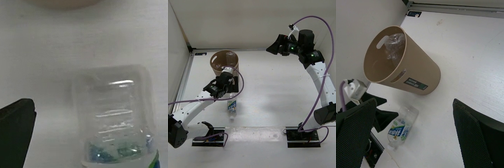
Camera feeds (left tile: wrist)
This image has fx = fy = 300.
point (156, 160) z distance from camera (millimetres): 234
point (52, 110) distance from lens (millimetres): 295
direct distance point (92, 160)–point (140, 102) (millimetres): 80
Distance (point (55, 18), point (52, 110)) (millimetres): 86
